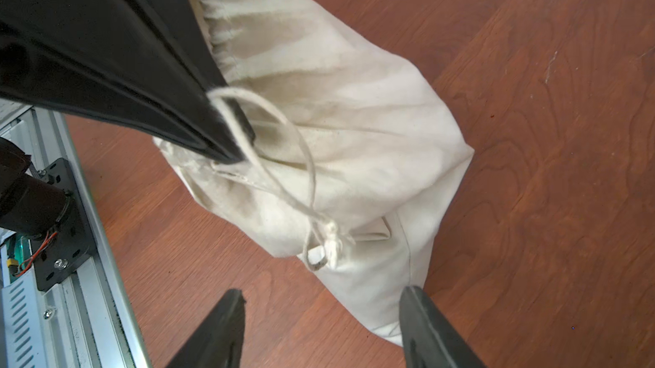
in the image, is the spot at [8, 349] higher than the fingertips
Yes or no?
no

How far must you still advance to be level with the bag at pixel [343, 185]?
4.0 cm

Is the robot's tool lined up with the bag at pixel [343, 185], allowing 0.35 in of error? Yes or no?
no

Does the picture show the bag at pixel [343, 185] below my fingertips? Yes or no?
no

